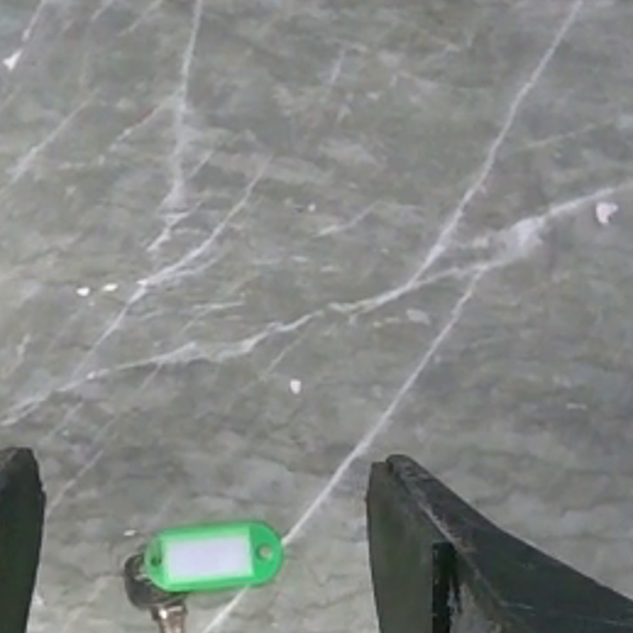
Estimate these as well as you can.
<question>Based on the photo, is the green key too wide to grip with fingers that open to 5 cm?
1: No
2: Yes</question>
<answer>1</answer>
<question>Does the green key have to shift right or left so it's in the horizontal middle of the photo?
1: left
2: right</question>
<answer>2</answer>
